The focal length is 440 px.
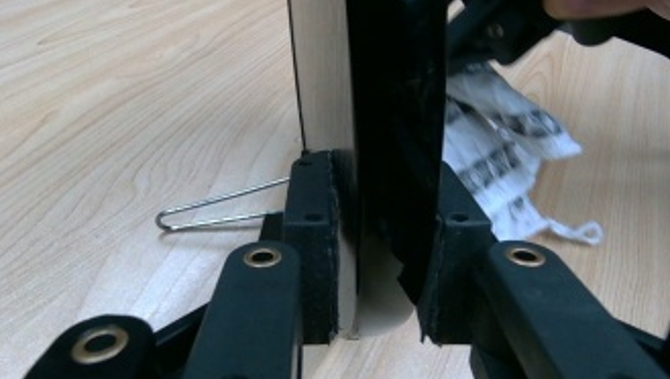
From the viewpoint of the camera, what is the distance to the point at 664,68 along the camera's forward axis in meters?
0.423

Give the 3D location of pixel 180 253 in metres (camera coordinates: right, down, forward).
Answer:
(-0.070, 0.029, 0.199)

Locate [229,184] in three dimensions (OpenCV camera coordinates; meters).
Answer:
(-0.056, -0.003, 0.233)

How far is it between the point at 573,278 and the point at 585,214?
0.222 m

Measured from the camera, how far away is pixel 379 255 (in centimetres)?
8.3

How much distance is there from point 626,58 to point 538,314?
46.2 cm

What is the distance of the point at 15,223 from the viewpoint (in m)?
0.196

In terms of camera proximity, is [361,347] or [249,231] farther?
[249,231]

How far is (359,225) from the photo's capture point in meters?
0.080

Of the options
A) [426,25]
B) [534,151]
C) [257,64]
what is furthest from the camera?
[257,64]

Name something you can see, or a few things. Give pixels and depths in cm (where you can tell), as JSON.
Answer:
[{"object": "cloth", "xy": [499, 147], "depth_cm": 21.2}, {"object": "bent wire", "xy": [214, 204]}]

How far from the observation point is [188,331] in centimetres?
7.2

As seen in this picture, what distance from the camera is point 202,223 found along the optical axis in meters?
0.212

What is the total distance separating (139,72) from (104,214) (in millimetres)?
119

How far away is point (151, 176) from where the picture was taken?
228mm

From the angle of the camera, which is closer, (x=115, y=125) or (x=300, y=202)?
(x=300, y=202)

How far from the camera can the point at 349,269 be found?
0.090 meters

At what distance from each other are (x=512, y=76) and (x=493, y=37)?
21.5 cm
